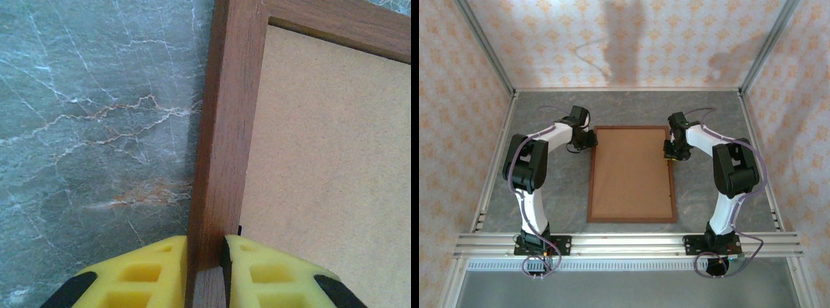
<question>How far laterally do the gripper fingers have to travel to be aligned with the backing board at (327, 179), in cm?</question>
<answer>5.8 cm to the right</answer>
<question>If the end effector travels 1 cm straight along where it's pointed, does it stop short of the backing board at (327, 179)?</question>
<answer>yes</answer>
<question>In the wrist camera, up or down from the end effector centerline, how far is the backing board at (327, 179), in cm?</question>
<answer>0.9 cm up</answer>
